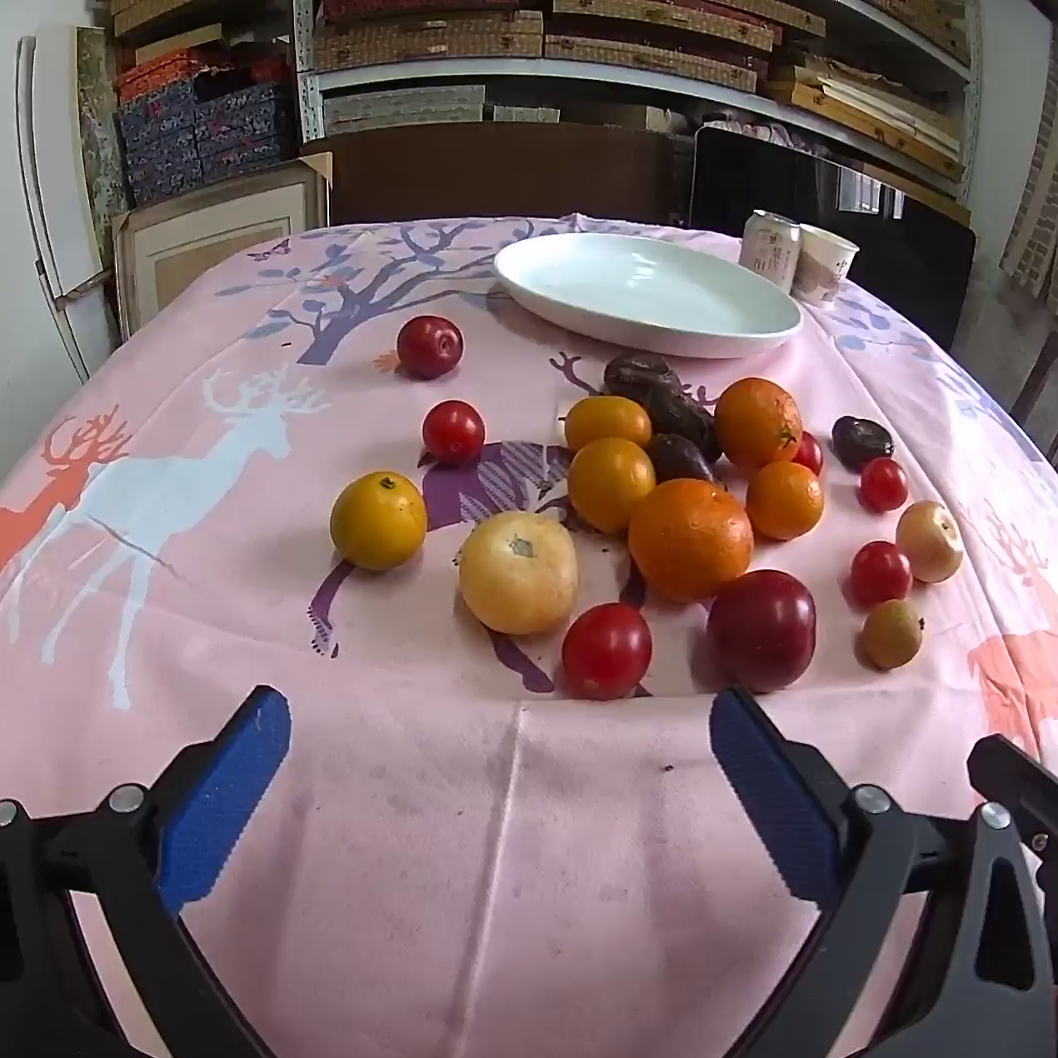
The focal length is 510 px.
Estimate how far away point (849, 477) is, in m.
0.24
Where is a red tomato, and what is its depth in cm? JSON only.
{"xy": [610, 645], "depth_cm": 15.0}
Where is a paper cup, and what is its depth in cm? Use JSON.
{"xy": [827, 257], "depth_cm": 39.1}
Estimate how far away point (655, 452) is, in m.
0.20
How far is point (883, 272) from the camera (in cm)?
101.3
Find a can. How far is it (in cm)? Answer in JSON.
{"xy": [771, 238], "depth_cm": 39.7}
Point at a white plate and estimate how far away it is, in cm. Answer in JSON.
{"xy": [651, 295], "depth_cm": 39.3}
